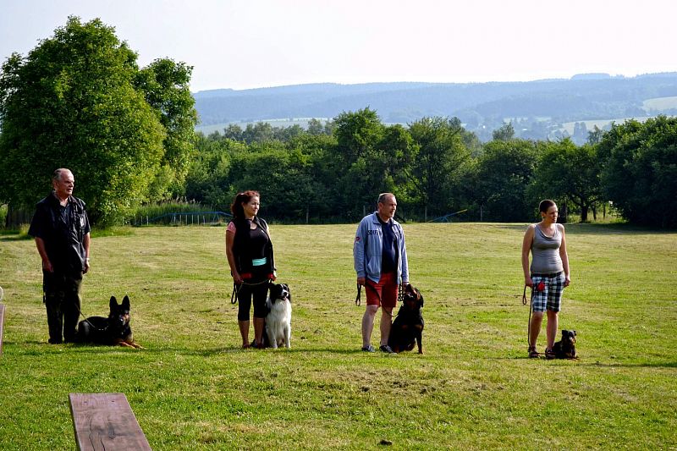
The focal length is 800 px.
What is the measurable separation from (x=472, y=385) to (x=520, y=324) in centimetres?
753

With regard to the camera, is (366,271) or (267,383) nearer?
(267,383)

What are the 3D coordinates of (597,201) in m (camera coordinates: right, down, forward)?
(23.46, -2.15, 72.81)

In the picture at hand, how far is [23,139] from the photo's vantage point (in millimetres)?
41469

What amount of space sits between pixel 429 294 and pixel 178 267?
35.8 ft

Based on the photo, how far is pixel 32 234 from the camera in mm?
11320

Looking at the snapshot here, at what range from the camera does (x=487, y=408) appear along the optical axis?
8.57 metres

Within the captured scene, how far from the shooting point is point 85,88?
137ft

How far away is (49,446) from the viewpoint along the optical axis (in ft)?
23.3

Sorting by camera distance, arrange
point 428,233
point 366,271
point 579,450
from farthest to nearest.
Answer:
point 428,233 > point 366,271 > point 579,450

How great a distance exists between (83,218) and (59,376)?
2.86 metres

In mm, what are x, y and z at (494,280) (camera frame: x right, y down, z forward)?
(5123, 1805, 26328)

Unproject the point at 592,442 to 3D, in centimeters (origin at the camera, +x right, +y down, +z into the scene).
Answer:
(237, 203, 749)

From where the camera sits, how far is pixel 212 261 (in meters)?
31.9

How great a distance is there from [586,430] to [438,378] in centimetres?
217

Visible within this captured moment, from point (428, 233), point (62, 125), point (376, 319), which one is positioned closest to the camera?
point (376, 319)

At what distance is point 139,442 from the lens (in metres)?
4.79

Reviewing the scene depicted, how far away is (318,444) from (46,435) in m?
2.52

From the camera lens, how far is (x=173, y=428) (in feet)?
24.9

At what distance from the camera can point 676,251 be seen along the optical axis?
129ft

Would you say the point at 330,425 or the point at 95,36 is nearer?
the point at 330,425

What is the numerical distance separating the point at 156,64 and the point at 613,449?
5246 centimetres

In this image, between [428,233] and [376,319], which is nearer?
[376,319]
